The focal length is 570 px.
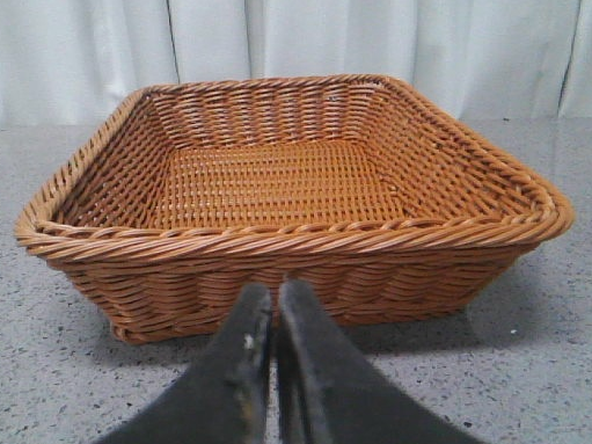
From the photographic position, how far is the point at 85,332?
0.280m

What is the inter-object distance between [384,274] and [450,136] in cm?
15.2

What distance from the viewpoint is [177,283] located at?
0.241m

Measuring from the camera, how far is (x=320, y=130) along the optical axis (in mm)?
530

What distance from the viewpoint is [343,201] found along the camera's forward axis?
397mm

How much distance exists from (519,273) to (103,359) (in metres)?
0.228

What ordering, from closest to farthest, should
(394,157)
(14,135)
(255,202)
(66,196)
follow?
(66,196), (255,202), (394,157), (14,135)

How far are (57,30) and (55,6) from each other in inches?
1.00

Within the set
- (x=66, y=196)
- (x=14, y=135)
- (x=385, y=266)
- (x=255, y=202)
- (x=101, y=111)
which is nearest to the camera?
(x=385, y=266)

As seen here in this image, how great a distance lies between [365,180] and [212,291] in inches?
8.29

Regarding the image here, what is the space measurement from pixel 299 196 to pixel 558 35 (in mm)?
387

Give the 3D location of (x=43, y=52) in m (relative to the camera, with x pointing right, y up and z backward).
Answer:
(-0.281, 0.188, -0.619)

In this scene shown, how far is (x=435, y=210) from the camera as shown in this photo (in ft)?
1.144

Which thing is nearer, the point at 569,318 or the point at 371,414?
the point at 371,414

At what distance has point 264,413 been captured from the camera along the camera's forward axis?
6.6 cm

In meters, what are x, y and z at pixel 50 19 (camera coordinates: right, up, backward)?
(-0.267, 0.220, -0.603)

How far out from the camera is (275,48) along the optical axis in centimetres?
62.3

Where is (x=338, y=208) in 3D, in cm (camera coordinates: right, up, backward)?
(2.9, 0.9, -38.6)

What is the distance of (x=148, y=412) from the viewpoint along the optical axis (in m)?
0.065

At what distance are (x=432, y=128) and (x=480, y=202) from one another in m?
0.100

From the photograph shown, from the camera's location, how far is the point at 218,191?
0.415 meters

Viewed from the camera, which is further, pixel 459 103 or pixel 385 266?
pixel 459 103

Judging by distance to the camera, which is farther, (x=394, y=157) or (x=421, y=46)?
(x=421, y=46)
